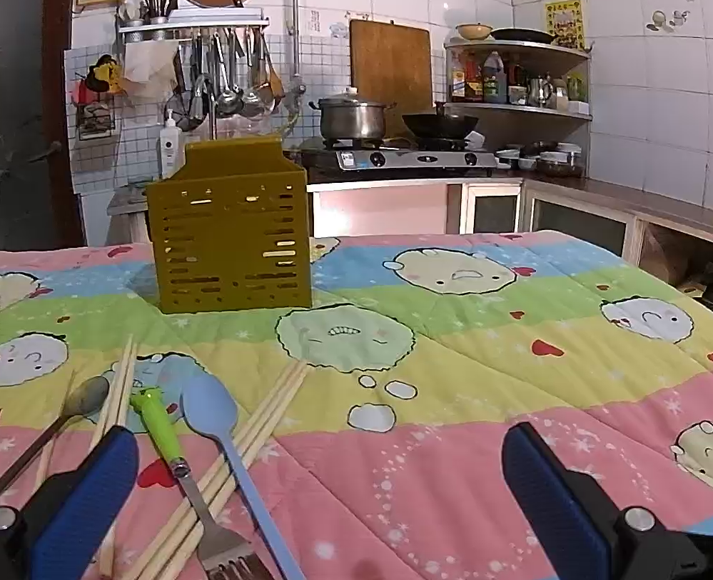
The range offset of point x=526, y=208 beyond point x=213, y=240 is 129 cm.
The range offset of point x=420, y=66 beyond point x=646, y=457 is 172 cm.
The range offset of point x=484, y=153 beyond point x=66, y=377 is 136 cm.
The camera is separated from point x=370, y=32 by 176 cm.
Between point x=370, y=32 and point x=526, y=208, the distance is 104 cm.
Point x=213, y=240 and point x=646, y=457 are 39 cm apart.
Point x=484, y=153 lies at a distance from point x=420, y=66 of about 63 cm.
